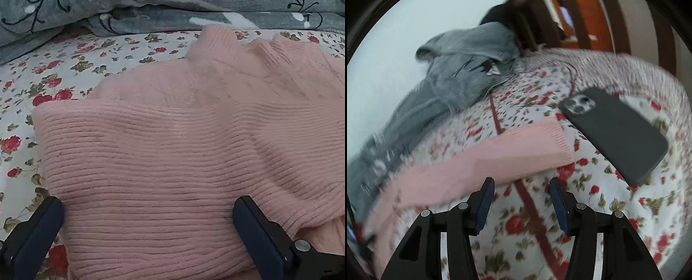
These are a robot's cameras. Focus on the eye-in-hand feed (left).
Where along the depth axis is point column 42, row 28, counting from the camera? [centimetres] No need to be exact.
26
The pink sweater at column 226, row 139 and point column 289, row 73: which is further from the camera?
point column 289, row 73
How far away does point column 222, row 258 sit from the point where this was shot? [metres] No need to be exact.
0.09
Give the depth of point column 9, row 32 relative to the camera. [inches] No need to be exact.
9
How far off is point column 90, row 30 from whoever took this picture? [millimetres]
320
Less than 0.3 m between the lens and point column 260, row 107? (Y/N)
Y
